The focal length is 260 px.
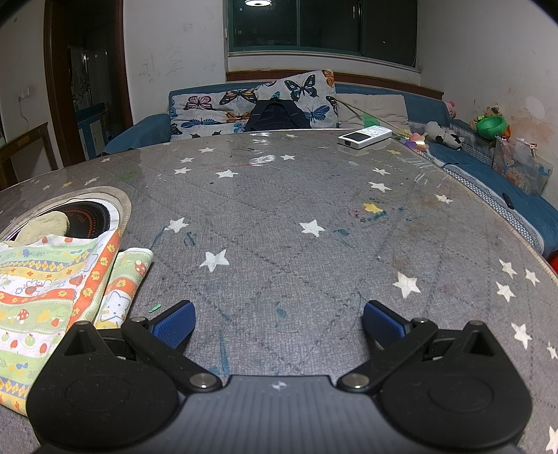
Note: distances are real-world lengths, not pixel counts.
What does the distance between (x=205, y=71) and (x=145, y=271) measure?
1.921m

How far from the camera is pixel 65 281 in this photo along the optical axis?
144 mm

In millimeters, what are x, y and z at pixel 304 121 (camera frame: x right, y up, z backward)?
(148, 709, -1400)

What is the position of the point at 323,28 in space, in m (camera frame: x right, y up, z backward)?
(0.445, 2.154, -1.928)

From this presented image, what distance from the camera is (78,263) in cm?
16.5

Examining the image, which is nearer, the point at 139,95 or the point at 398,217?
the point at 398,217

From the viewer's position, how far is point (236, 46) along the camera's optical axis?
1922 millimetres

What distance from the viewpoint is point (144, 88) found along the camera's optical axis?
1.519 meters

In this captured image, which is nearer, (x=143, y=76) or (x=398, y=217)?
(x=398, y=217)

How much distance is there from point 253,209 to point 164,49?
195.6 cm

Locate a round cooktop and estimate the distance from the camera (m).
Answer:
[83,216], 0.255 m

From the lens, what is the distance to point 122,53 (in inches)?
50.70

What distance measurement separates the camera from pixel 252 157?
37.0 cm

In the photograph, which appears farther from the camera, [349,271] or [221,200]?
[221,200]

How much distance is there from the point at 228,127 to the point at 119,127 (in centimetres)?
244.9

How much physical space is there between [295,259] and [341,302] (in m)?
0.051

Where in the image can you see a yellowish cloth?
[45,225]

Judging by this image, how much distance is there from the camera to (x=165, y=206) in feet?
0.851

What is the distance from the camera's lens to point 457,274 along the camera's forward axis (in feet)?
0.574

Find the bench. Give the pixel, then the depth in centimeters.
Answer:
(279,216), 23.9 centimeters
